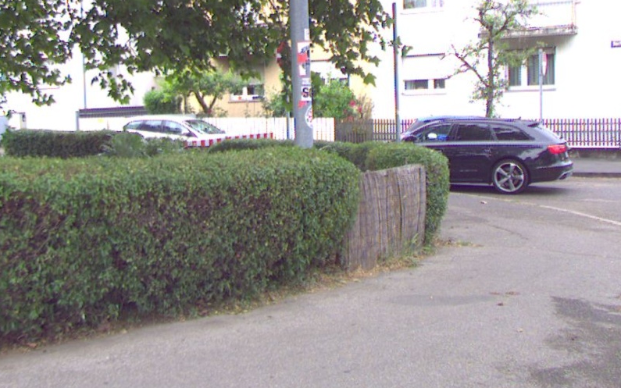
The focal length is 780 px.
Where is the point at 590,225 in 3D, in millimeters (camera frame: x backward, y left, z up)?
(-10279, -3510, -360)

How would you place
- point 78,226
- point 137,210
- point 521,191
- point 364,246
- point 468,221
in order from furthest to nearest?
point 521,191, point 468,221, point 364,246, point 137,210, point 78,226

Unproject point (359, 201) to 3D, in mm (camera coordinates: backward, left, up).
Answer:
(-6920, -423, -62)

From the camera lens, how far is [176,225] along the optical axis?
4.95 m

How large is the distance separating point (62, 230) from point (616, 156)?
20.3 m

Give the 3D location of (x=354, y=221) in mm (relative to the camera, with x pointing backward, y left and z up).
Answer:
(-6689, -358, -217)

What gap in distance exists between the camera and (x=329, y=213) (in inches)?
245

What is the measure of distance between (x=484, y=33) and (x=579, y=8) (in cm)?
303

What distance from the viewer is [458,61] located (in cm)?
2773

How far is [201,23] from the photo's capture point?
994 centimetres

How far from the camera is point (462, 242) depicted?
345 inches

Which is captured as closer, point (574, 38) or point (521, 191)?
point (521, 191)

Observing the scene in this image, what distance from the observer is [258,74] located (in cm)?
1131

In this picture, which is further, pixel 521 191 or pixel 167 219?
pixel 521 191

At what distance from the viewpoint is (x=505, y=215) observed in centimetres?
1104

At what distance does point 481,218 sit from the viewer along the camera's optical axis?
10716mm

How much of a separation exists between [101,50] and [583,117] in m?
19.1

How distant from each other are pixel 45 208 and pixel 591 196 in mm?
12435

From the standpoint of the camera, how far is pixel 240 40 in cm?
1121

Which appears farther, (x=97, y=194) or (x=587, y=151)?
(x=587, y=151)

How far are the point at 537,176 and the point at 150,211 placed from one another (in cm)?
1196

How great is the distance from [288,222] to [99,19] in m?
3.45

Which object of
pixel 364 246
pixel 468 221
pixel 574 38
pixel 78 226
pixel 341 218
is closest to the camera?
pixel 78 226
